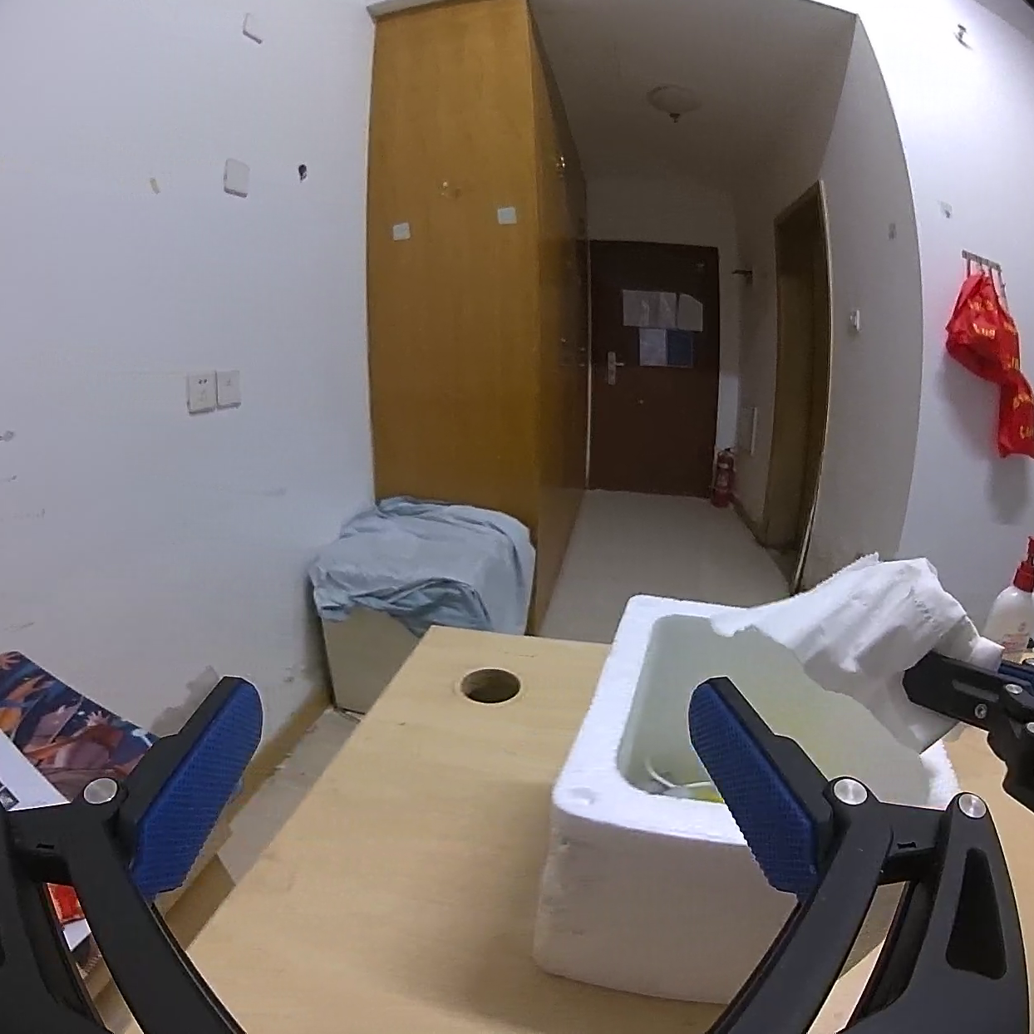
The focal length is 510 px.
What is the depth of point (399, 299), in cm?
157.7
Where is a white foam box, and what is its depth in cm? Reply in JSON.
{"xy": [657, 900], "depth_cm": 15.0}
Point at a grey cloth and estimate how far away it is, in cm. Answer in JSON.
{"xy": [426, 563], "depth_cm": 141.0}
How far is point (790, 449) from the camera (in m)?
2.57
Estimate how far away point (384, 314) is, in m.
1.61
